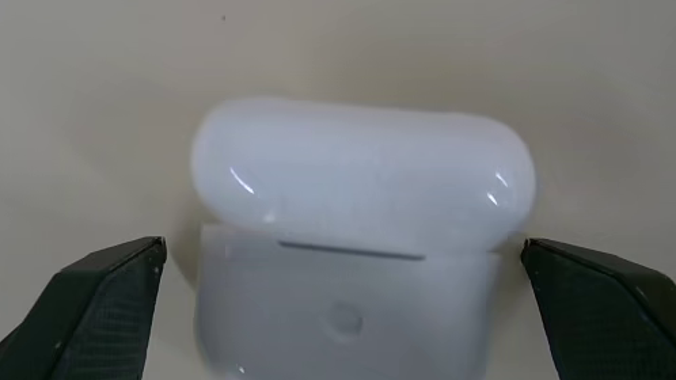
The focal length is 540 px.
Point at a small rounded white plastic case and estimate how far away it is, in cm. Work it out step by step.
Pixel: (346, 276)
Edges: (201, 245), (497, 270)
Size in pixels = √((497 − 201)² + (270 − 245)²) = 297 px
Actual size ≈ 4.9 cm
Distance = focal length × actual size ÷ size in pixels = 540 × 4.9 ÷ 297 = 8.9 cm
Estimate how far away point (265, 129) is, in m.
0.074
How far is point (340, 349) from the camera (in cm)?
8.7
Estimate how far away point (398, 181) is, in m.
0.075
